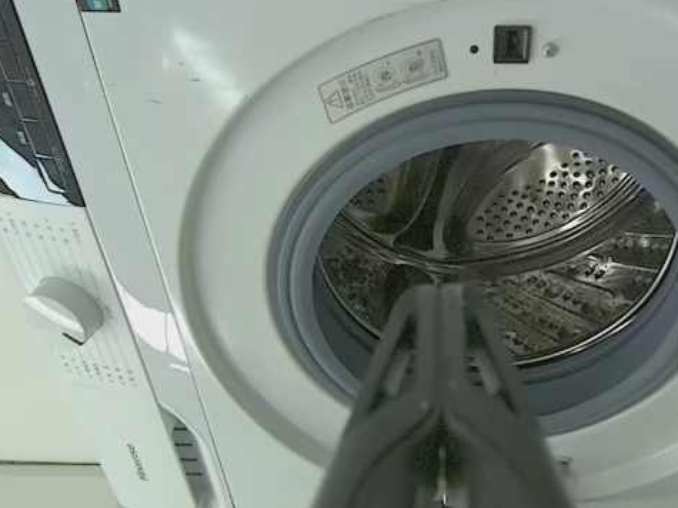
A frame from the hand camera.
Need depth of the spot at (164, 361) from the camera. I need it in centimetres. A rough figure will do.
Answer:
59 centimetres
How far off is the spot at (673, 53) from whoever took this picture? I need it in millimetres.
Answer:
399 millimetres
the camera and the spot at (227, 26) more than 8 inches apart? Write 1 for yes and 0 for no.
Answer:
1
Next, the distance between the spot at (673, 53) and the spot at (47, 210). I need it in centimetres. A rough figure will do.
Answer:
43 centimetres
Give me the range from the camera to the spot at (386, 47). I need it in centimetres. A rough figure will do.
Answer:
42 centimetres
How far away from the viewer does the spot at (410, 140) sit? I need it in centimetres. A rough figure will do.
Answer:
46 centimetres
